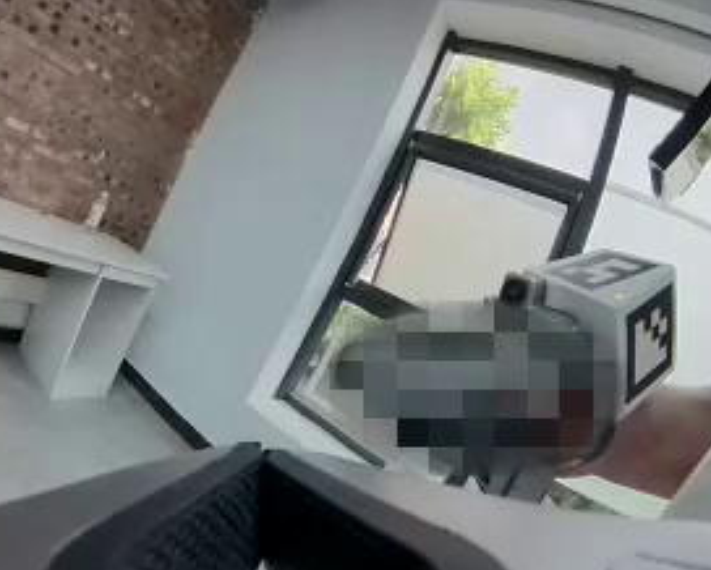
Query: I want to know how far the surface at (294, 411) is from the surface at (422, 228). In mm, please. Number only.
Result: 1179
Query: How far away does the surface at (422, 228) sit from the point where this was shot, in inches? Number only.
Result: 83.8
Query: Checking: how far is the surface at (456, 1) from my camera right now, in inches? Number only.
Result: 72.7
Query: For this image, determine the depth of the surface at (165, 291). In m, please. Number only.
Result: 2.095
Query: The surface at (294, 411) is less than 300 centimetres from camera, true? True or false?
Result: True.
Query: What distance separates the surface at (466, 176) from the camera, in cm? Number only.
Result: 208.1
